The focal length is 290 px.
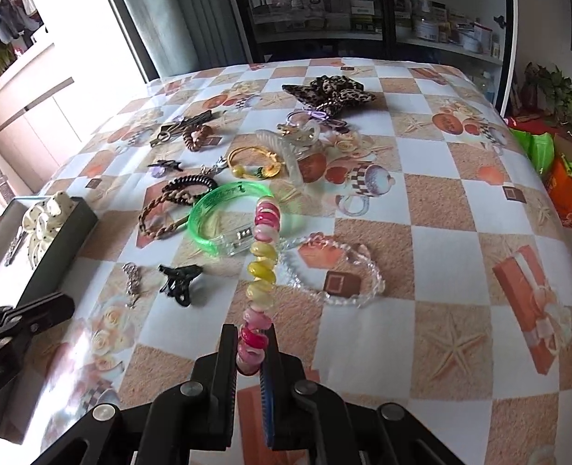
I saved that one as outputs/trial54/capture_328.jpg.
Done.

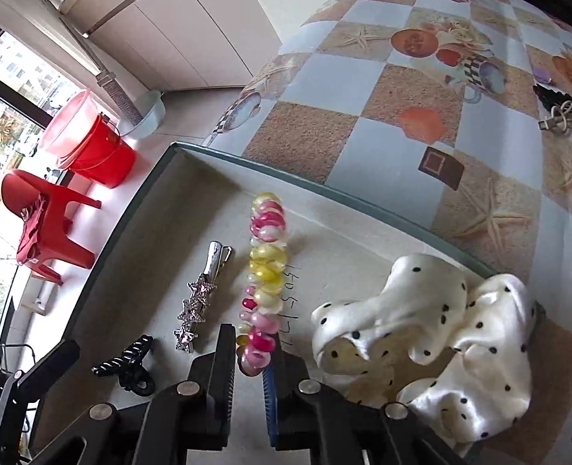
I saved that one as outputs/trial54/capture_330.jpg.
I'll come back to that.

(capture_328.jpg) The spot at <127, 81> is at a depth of 64 centimeters.
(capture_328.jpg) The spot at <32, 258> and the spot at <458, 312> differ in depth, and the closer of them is the spot at <458, 312>.
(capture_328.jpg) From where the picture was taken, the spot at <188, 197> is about 25 centimeters away.
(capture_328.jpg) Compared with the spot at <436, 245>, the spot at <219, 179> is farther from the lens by 8 centimeters.
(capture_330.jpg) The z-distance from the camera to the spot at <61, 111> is 106 centimeters.
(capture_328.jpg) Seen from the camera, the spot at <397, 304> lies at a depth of 18 centimeters.
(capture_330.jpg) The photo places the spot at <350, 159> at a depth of 16 centimeters.
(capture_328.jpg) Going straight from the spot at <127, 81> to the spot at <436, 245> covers 83 centimeters.
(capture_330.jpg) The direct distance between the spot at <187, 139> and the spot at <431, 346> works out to 129 centimeters.
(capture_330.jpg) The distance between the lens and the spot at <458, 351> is 7 centimeters.
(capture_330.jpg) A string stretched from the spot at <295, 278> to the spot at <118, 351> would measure 13 centimeters.
